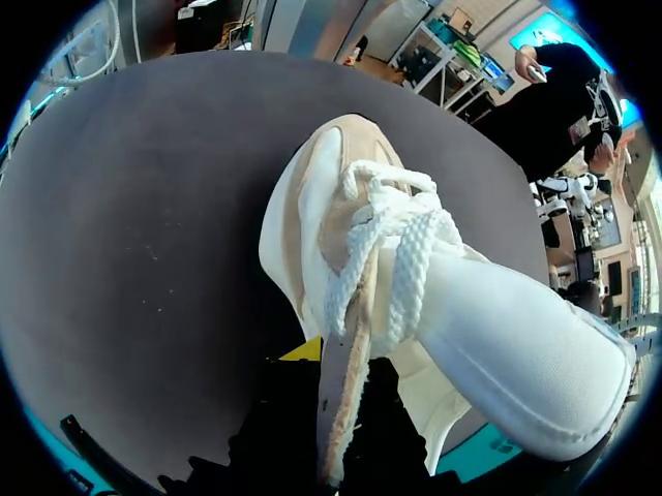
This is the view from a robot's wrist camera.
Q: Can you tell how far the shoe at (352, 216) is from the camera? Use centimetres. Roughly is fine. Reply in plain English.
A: Approximately 9 cm.
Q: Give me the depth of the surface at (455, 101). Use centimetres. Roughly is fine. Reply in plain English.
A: Estimated at 140 cm.
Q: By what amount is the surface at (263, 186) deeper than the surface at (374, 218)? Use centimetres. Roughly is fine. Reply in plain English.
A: The surface at (263, 186) is 11 cm farther back.
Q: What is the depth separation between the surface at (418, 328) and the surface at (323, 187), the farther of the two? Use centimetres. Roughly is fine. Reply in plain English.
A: Estimated 4 cm.
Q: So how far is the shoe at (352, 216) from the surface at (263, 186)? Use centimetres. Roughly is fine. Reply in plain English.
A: Straight line: 13 cm.
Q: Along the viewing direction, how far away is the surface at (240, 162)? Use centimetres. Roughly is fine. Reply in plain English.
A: That's 18 cm.
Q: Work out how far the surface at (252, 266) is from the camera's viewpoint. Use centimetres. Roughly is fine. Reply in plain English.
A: 17 cm, roughly.
